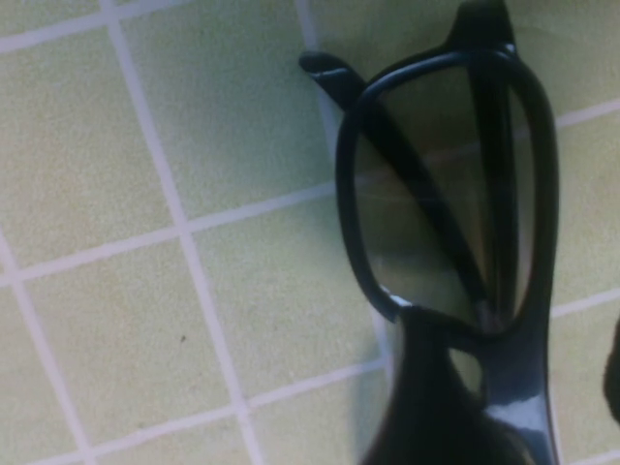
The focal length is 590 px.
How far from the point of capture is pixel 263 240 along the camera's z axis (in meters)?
0.156

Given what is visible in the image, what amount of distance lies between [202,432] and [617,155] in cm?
13.8

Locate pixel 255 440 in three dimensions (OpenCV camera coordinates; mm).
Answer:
(-15, 56, 170)

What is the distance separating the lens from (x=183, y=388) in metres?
0.164

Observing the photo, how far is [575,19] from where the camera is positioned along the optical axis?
6.01 inches

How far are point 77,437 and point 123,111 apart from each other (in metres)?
0.088

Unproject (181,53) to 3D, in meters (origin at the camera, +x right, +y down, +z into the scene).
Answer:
(-0.031, -0.046, 0.143)

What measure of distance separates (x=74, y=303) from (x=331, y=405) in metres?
0.076

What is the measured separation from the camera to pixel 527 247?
0.146m

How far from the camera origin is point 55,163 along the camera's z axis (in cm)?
14.5

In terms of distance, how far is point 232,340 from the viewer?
162 mm

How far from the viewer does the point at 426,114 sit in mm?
141

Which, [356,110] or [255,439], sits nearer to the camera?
[356,110]

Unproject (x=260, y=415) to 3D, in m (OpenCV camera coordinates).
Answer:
(-0.014, 0.049, 0.168)

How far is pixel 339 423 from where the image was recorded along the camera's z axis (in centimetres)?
17.2

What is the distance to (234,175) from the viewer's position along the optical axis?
0.151 m

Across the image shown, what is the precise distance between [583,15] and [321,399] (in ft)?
0.409

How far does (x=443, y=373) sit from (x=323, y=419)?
0.292ft

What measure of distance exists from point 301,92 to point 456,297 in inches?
2.56
